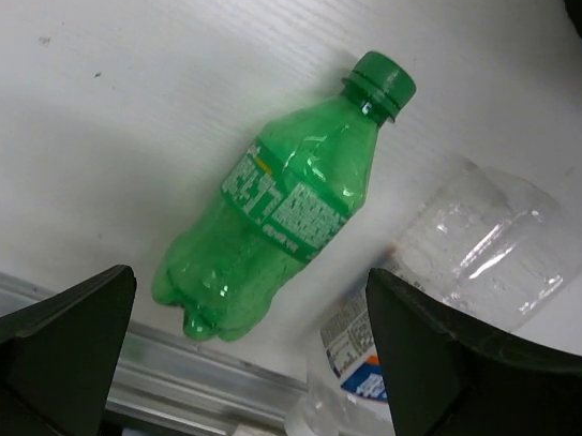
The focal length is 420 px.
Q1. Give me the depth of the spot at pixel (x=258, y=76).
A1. approx. 0.219 m

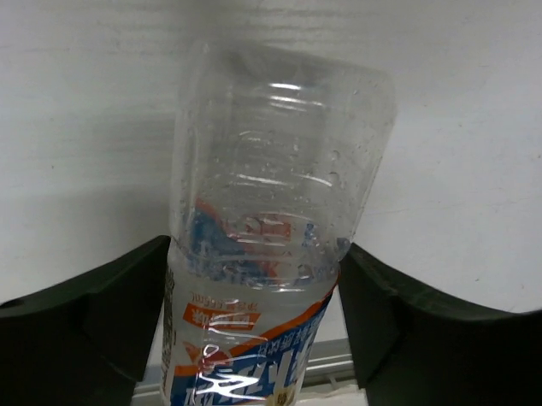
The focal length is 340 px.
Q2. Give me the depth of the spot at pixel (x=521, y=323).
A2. approx. 0.043 m

